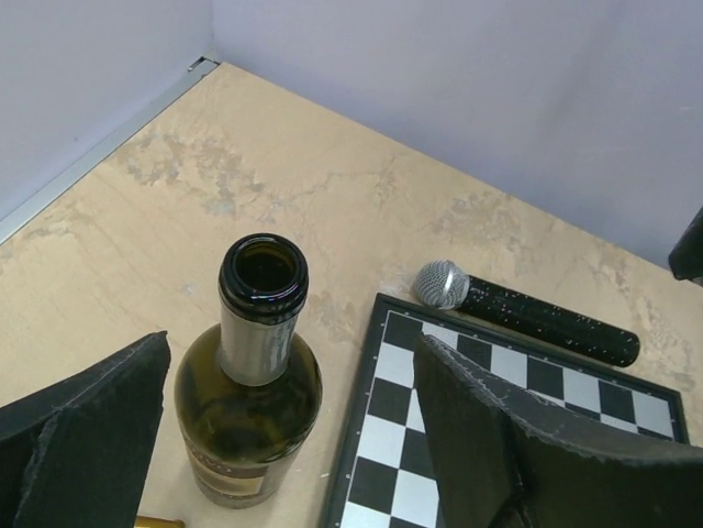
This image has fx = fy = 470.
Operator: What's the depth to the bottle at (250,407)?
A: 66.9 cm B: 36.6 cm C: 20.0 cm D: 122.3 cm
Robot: C
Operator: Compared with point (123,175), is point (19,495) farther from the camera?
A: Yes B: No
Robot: B
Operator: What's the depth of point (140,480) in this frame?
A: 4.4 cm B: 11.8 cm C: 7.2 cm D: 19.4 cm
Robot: B
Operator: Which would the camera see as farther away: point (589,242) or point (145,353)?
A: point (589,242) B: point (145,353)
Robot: A
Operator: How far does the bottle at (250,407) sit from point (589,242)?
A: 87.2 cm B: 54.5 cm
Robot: B
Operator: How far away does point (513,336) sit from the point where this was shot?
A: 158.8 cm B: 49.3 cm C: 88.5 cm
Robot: B
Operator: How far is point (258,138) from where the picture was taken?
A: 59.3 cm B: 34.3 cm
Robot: A
